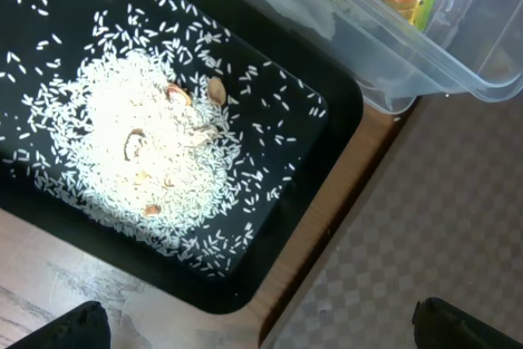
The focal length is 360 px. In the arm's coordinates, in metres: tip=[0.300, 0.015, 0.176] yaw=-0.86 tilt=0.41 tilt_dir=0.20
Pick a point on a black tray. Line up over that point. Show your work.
Black tray: pixel (1, 36)
Spot straight below the gripper: (208, 211)
Gap right in the picture: about -0.134 m
Gap up in the picture: about 0.119 m
Picture right, in the arm's axes = (cos(yaw), sin(yaw)) = (cos(-0.86), sin(-0.86)) = (0.652, -0.758)
Picture up, in the arm's axes = (-sin(yaw), cos(yaw)) = (0.758, 0.652)
Move = gap right * picture right + gap up * picture up = -0.134 * (0.652, -0.758) + 0.119 * (0.758, 0.652) = (0.003, 0.179) m
Target = tip + move = (0.300, 0.015) + (0.003, 0.179) = (0.303, 0.194) m
Length of the move = sqrt(0.003^2 + 0.179^2) = 0.179 m
Lined up before the move (within 0.02 m)? 0.179 >= 0.02, so no
